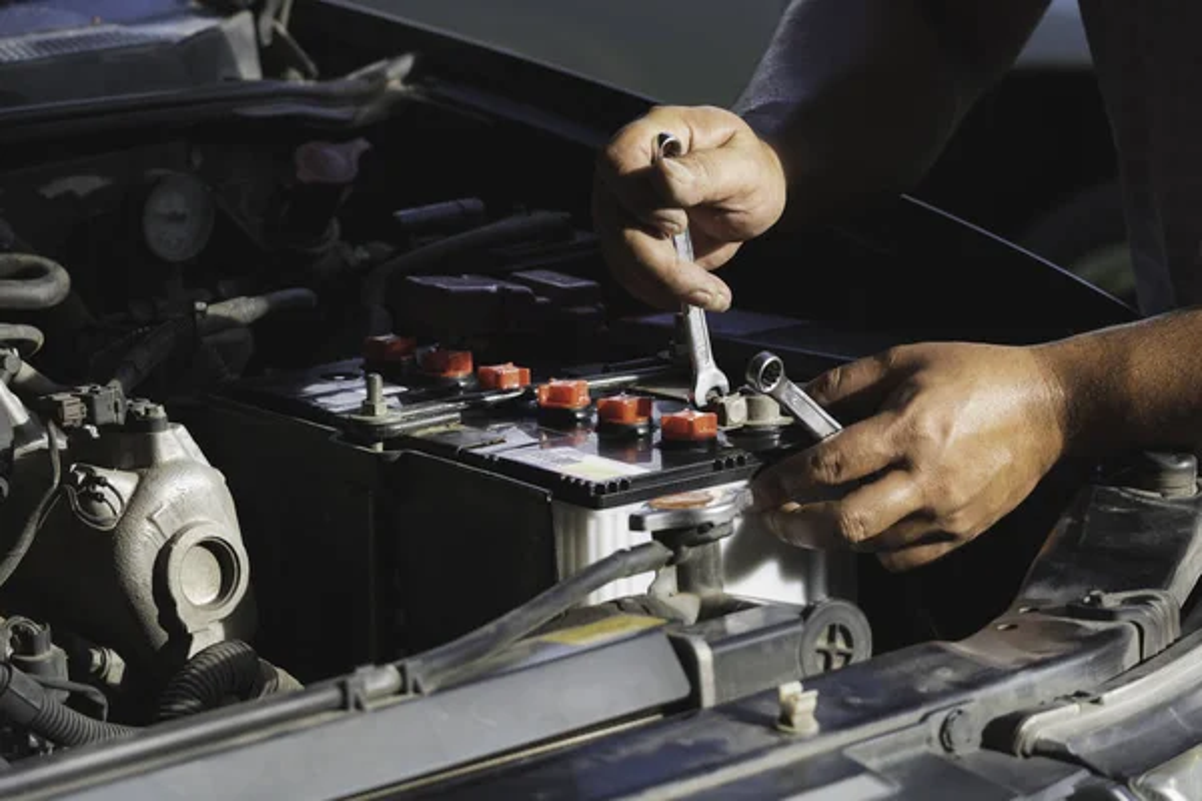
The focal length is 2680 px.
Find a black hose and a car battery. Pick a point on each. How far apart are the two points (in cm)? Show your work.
Black hose: at (527, 617), depth ≈ 120.0 cm
Car battery: at (475, 489), depth ≈ 136.7 cm
Difference across the image ≈ 6.1 cm
Depth difference = 136.7 - 120.0 = 16.7 cm
Straight-line distance = sqrt(difference across the image^2 + depth difference^2) = sqrt(6.1^2 + 16.7^2) = 17.8 cm
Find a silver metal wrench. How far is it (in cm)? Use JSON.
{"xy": [694, 315], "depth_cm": 146.5}
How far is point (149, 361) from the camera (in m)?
1.64
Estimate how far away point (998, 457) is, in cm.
136.6
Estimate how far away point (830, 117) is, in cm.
173.5
